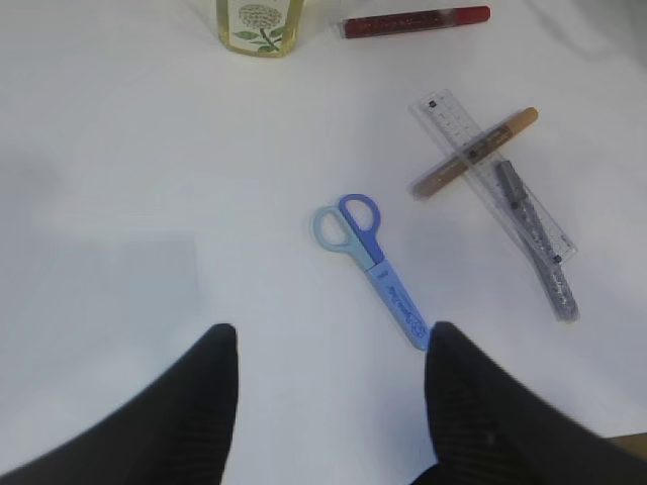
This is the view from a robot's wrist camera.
In the tool frame, the red glue pen is offset from the fingertips by 0.100 m right, 0.085 m up and 0.354 m forward.
The distance separating the bottle from the fingertips is 0.295 m.
The gripper's remaining advance to be level with the scissors is 0.225 m.
The TCP must translate sideways to align with the scissors, by 0.022 m right.
